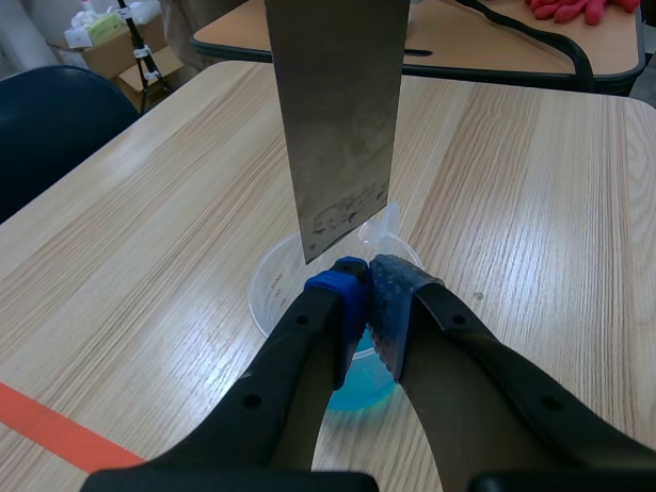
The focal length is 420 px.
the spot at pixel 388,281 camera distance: 0.114 metres.
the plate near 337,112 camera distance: 0.121 metres.
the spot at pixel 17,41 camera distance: 1.836 metres.
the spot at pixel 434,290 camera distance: 0.103 metres.
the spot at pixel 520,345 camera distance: 0.276 metres.
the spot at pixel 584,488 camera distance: 0.044 metres.
